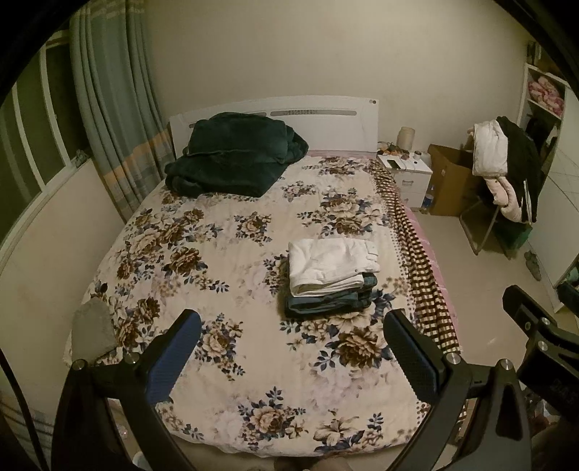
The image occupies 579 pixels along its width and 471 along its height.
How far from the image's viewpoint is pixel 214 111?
60.18 inches

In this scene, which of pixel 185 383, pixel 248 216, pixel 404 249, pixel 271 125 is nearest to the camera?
pixel 185 383

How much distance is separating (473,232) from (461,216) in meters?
0.226

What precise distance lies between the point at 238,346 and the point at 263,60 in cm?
183.9

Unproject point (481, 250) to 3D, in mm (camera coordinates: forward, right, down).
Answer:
(1502, 1759, 73)

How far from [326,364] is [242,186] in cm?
100.4

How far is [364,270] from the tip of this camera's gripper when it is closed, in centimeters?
57.5

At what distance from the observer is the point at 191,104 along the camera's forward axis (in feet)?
4.900

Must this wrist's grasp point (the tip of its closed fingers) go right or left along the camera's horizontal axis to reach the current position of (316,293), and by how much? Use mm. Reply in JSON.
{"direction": "right", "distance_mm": 74}

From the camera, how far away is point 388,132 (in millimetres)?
1633

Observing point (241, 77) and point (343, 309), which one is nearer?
point (343, 309)

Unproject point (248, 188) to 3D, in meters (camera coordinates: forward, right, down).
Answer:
(1.220, -0.252, -0.308)

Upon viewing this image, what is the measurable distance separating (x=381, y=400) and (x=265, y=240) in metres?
0.785

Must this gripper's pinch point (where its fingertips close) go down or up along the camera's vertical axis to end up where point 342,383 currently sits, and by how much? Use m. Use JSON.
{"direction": "down", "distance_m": 0.390}

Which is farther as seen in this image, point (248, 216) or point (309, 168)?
point (309, 168)

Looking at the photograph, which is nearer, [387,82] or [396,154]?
[387,82]

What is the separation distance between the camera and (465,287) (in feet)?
4.215

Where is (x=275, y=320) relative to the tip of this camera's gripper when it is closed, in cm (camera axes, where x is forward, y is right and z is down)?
(58.8, -5.7, 22.6)

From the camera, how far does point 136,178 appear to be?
133.8 cm

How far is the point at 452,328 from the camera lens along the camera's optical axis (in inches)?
23.75

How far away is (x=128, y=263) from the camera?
901 millimetres

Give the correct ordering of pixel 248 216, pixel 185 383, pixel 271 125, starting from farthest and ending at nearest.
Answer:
pixel 271 125 > pixel 248 216 > pixel 185 383

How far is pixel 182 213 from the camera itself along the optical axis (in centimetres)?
114.5

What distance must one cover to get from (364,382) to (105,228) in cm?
172.9

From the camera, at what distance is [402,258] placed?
848mm

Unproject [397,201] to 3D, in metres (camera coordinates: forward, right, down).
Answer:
(1.145, 0.601, -0.238)

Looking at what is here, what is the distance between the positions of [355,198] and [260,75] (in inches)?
48.37
